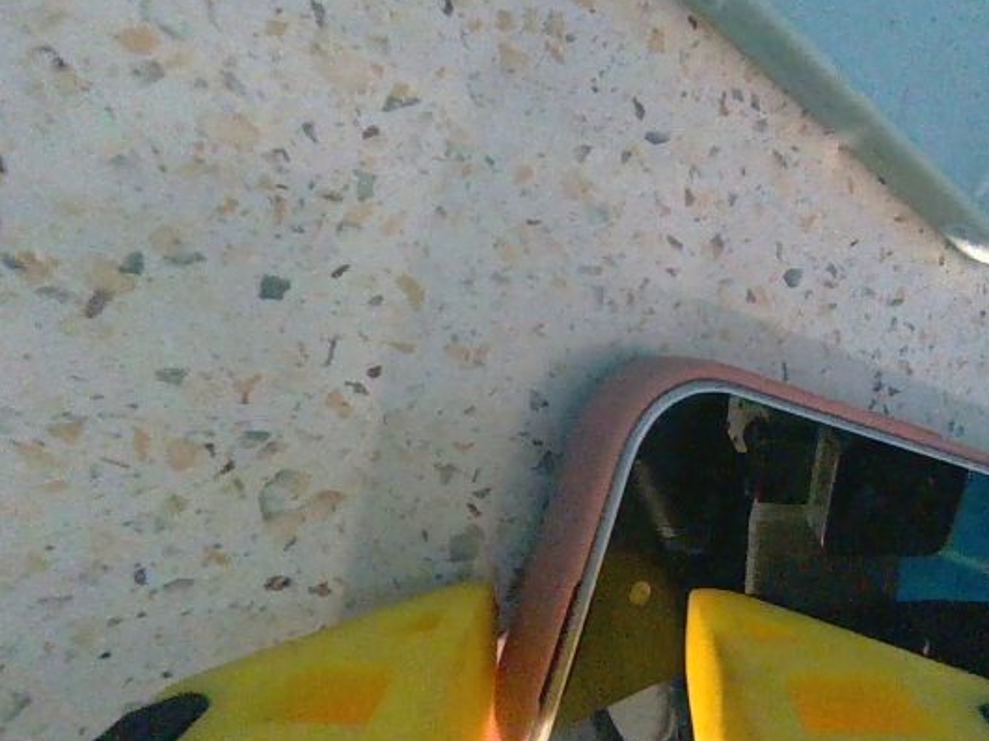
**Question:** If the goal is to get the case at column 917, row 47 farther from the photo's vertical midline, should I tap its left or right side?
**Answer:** left

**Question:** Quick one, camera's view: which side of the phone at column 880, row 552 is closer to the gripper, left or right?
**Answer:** left

